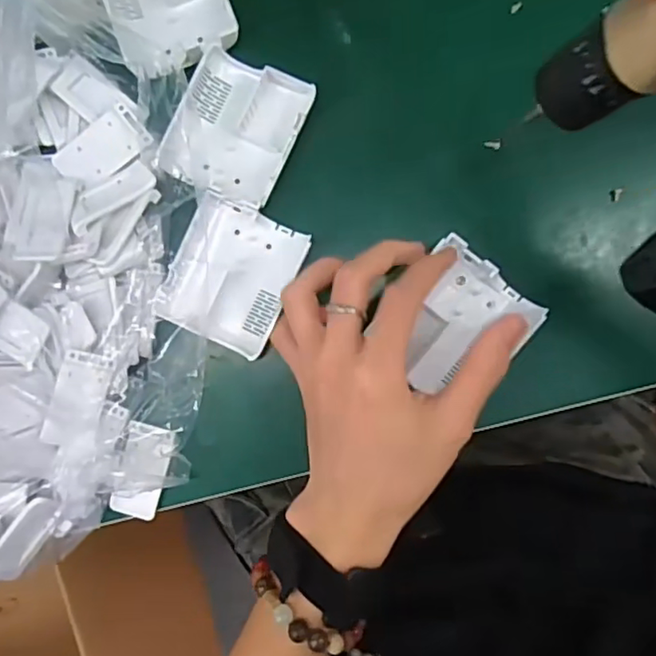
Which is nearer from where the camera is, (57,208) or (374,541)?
(374,541)

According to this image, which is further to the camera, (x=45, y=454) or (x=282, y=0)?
(x=282, y=0)

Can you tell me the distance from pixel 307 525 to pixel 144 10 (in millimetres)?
315

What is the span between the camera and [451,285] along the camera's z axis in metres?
0.335

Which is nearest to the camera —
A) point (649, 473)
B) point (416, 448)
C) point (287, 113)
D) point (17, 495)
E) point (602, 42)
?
point (602, 42)

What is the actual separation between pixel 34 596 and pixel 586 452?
42.60 inches

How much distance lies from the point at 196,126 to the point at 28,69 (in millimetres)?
101

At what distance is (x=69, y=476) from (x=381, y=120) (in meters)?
0.281

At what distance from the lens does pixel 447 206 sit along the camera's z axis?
38.7cm

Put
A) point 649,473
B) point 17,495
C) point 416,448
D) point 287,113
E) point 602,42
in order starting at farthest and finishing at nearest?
point 649,473 → point 287,113 → point 17,495 → point 416,448 → point 602,42

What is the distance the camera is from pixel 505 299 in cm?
33.6

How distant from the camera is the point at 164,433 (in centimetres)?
33.7

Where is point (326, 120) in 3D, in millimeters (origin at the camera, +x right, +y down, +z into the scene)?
(-2, -131, 365)

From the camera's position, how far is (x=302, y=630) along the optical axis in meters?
0.276

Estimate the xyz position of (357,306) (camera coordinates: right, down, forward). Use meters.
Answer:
(0.014, -0.011, 0.285)

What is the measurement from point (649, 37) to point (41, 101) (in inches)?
12.08

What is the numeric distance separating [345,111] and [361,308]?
150 mm

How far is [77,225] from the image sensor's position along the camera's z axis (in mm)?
316

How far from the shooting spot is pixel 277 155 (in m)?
0.332

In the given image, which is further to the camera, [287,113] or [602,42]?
[287,113]

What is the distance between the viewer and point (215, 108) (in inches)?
13.58

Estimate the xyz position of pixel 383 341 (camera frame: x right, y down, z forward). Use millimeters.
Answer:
(25, 6, 265)

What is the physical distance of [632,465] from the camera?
1.569 feet
